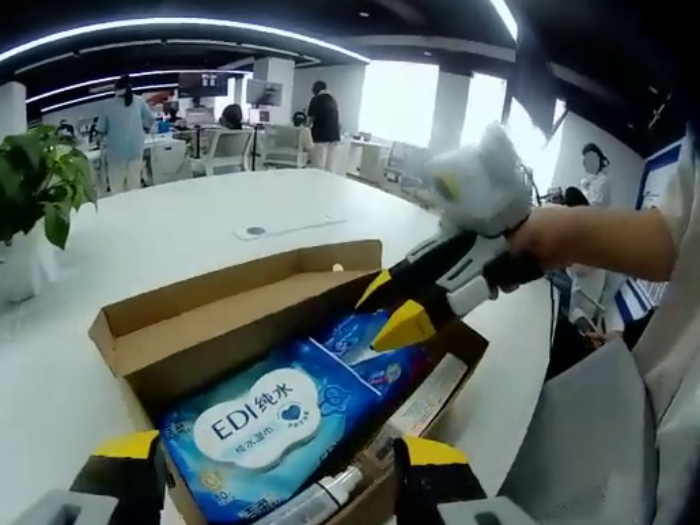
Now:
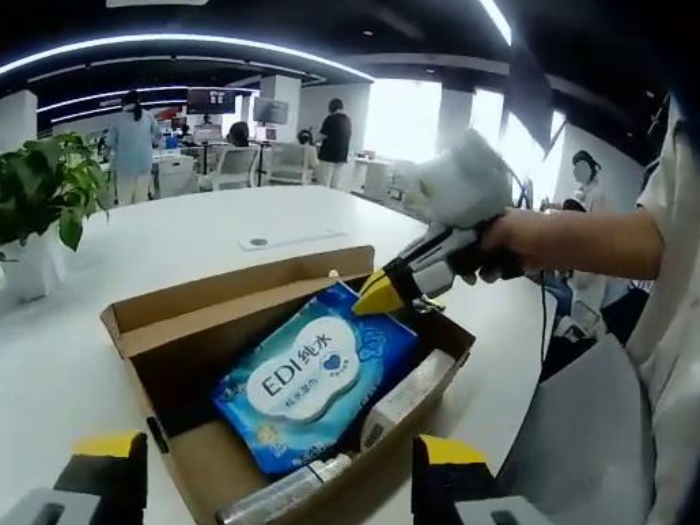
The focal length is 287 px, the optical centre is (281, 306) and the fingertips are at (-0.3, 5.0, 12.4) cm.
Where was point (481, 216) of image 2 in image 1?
[508, 223]
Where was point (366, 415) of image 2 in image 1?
[379, 428]
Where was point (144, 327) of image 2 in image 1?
[139, 330]
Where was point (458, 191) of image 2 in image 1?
[484, 196]
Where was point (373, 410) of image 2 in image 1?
[387, 423]
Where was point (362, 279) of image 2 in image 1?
[370, 276]
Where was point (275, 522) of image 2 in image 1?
out of view
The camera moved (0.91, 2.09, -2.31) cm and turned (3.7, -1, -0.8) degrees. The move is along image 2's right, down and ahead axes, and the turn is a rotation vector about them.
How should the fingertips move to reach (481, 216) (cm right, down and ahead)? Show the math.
Same point in image 1: (508, 223)
Lens distortion: too large to triangulate
Depth ≈ 18.3 cm
Right of the camera ≈ 16.3 cm
Down from the camera ≈ -7.3 cm
From the fingertips = (right, down, depth) − fingertips = (16.3, -7.3, 18.3) − (-0.3, 5.0, 12.4) = (16.6, -12.3, 5.9) cm
Would closing now pinch that exact spot? no
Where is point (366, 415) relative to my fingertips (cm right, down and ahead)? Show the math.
Same point in image 1: (379, 428)
Lens distortion: too large to triangulate
Depth ≈ 21.9 cm
Right of the camera ≈ 7.0 cm
Down from the camera ≈ 9.1 cm
From the fingertips = (right, down, depth) − fingertips = (7.0, 9.1, 21.9) − (-0.3, 5.0, 12.4) = (7.3, 4.1, 9.5) cm
Would closing now pinch that exact spot? no
